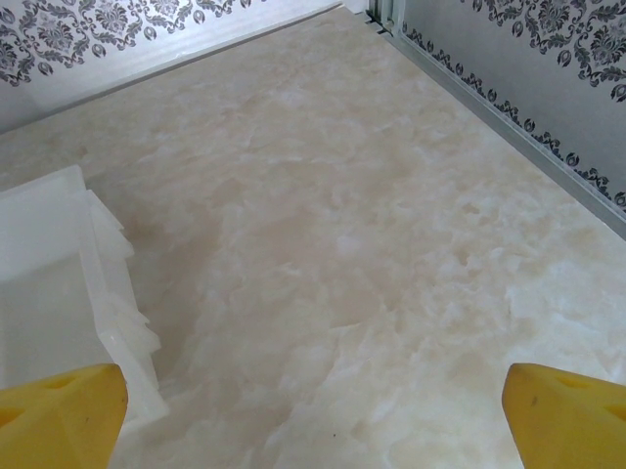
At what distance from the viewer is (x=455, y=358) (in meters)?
0.260

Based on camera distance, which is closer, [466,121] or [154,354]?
[154,354]

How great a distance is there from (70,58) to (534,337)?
0.523 metres

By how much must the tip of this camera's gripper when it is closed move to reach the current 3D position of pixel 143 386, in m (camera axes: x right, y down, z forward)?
(-0.099, 0.050, 0.128)

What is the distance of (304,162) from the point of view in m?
0.367

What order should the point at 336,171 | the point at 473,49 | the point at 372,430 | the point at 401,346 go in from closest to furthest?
1. the point at 372,430
2. the point at 401,346
3. the point at 336,171
4. the point at 473,49

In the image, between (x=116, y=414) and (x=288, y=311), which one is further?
(x=288, y=311)

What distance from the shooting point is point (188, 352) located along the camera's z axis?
0.912 feet

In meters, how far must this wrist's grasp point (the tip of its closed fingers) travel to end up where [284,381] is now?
0.180

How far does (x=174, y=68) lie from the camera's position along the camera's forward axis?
1.541ft

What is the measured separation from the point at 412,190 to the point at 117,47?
1.208 feet

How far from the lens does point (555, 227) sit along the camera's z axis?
1.006 feet

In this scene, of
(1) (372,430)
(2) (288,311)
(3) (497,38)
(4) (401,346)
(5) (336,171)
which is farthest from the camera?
(3) (497,38)

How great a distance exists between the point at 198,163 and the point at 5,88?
0.241 metres

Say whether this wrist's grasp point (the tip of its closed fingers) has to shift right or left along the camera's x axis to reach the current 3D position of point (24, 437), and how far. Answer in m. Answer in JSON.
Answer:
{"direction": "left", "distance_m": 0.048}

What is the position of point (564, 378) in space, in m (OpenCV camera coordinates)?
(0.054, 0.030, 0.081)

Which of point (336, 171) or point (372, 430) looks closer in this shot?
point (372, 430)

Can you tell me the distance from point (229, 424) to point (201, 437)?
0.062ft

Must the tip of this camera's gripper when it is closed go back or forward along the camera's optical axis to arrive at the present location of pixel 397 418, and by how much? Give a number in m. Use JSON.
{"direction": "forward", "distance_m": 0.150}

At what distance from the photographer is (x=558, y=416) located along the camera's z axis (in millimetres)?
75

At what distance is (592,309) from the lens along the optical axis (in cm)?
26.9

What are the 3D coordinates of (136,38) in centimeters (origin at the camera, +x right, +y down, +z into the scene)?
(-20.2, -22.9, 43.5)

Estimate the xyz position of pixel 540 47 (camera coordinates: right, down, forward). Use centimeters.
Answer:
(21.8, -18.4, 36.5)

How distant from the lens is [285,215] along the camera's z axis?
13.22 inches

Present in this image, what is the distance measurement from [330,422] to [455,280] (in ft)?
0.448

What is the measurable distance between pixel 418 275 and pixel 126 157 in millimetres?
309

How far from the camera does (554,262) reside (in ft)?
0.953
